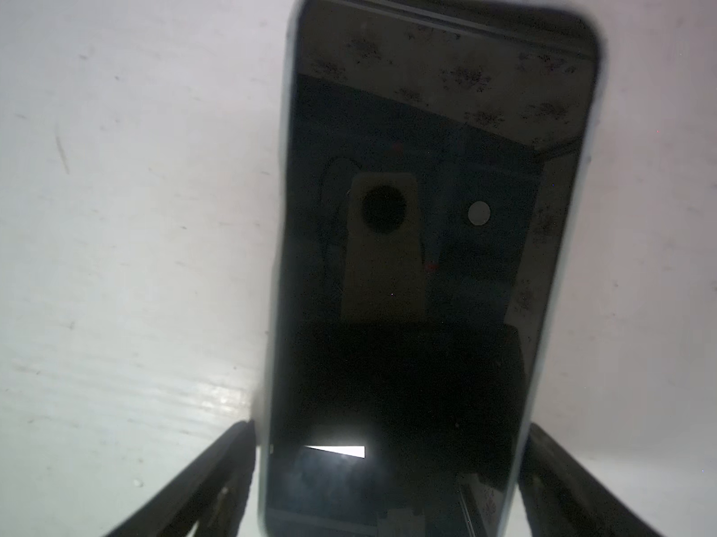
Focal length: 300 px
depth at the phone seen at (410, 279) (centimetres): 8.0
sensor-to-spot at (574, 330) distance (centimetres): 8.6
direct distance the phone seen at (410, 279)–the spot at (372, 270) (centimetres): 1.0
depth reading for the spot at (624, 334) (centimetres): 8.5
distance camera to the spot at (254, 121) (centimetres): 8.3
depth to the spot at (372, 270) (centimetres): 8.1
